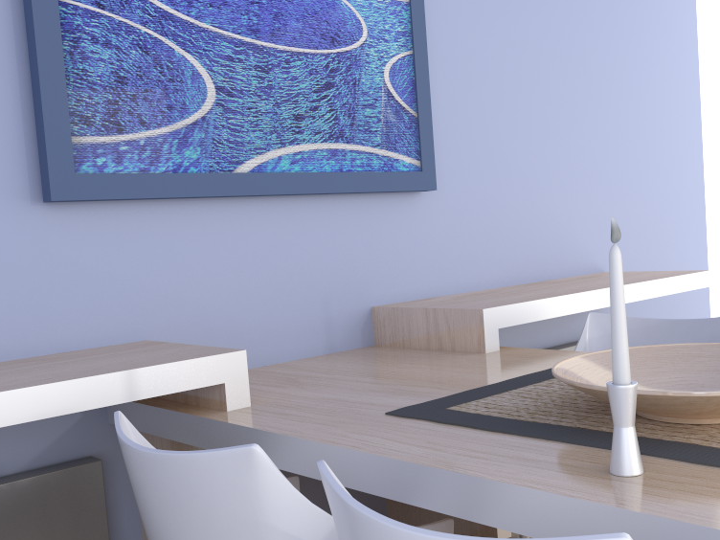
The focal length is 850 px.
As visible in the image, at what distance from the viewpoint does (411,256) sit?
278cm

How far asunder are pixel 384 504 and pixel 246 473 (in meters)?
1.60

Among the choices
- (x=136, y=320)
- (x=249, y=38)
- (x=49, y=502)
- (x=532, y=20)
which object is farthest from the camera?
(x=532, y=20)

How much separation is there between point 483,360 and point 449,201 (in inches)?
33.3

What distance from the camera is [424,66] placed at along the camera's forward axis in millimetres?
2728

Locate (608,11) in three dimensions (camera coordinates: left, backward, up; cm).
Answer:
(-104, -354, 108)

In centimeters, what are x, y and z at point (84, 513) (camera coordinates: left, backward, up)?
(64, -197, -56)

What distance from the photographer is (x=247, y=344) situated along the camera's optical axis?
2.36 m

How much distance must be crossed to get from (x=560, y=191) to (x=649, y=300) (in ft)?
2.57

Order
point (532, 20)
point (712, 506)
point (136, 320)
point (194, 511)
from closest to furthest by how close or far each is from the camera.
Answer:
point (712, 506), point (194, 511), point (136, 320), point (532, 20)

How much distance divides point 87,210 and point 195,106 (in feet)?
1.25

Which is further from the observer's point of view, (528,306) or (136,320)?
(528,306)

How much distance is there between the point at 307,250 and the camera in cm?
250

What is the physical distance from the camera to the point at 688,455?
46.6 inches

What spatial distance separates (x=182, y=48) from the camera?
7.12ft

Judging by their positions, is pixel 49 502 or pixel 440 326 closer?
pixel 49 502

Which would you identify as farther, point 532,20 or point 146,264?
point 532,20

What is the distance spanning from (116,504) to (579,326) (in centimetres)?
199

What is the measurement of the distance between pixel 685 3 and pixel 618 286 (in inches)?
131

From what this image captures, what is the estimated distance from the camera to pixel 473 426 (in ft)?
4.79

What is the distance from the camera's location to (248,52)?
7.54ft

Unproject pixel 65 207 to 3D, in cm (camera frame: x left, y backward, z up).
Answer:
(70, -204, 15)

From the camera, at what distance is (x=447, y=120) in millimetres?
2897
